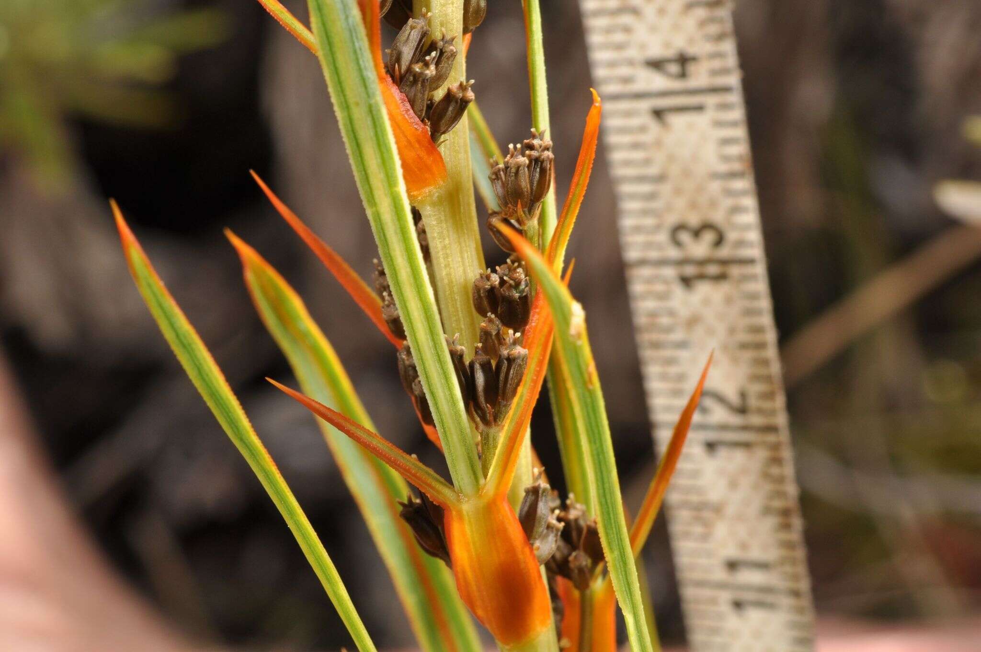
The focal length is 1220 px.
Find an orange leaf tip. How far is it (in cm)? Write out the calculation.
Location: (380, 449)
Edges: (266, 378), (458, 500)
Apparent span = √((458 − 266)² + (500 − 378)²) = 227 px
Real span ≈ 1.3 cm
Distance = focal length × real span / apparent span = 1220 × 1.3 / 227 = 7.0 cm
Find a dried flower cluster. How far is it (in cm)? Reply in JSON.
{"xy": [427, 73], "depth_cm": 6.6}
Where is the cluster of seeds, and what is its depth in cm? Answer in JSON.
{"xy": [498, 341], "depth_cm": 6.9}
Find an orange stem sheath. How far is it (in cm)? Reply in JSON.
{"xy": [496, 571], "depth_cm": 6.9}
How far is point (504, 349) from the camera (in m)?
0.069
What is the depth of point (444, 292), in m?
0.072
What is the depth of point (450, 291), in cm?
7.2
